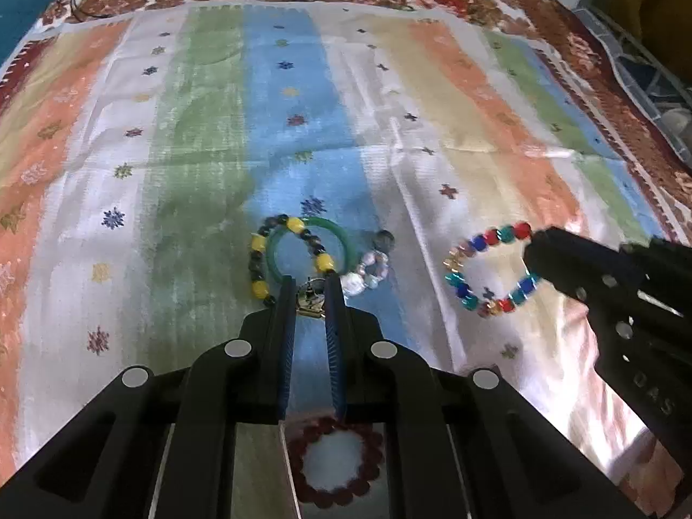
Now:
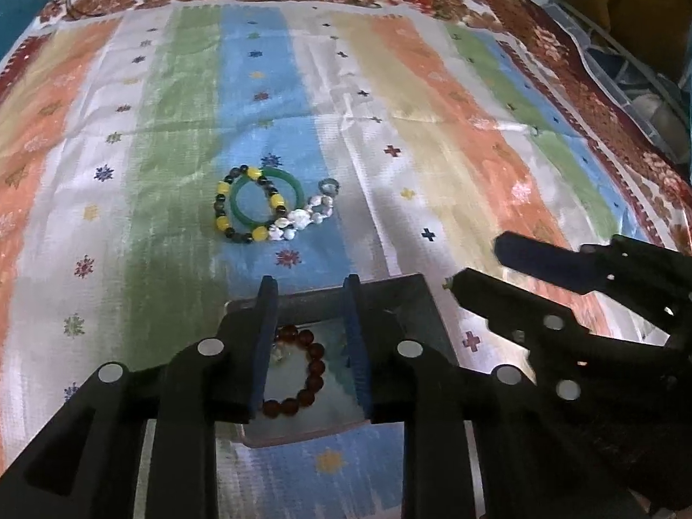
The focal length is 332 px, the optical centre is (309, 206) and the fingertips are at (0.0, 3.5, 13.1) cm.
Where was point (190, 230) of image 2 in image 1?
[221, 297]
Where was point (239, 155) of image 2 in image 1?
[275, 197]
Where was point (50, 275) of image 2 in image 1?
[61, 347]
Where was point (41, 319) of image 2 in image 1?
[55, 398]
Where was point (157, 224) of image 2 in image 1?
[181, 288]
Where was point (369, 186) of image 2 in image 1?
[425, 237]
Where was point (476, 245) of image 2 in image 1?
[534, 302]
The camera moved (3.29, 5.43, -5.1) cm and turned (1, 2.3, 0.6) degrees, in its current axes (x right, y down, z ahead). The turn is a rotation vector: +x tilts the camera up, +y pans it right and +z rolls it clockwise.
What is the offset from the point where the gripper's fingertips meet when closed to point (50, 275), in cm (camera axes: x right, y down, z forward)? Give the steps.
In image 1: (61, 347)
Lens distortion: too large to triangulate
Estimated depth ≈ 23.1 cm
Right of the camera ≈ -23.7 cm
Down from the camera ≈ 6.4 cm
Offset = (right, down, depth) − fingertips = (-23.7, 6.4, 23.1) − (0.0, 3.5, 13.1) = (-23.7, 2.9, 10.0) cm
If I closed now, would that point be between the fingertips? no
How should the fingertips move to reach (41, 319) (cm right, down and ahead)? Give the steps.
In image 1: (55, 398)
Lens distortion: too large to triangulate
Estimated depth ≈ 20.5 cm
Right of the camera ≈ -23.3 cm
Down from the camera ≈ 9.8 cm
Offset = (right, down, depth) − fingertips = (-23.3, 9.8, 20.5) − (0.0, 3.5, 13.1) = (-23.3, 6.3, 7.4) cm
If I closed now, would that point be between the fingertips? no
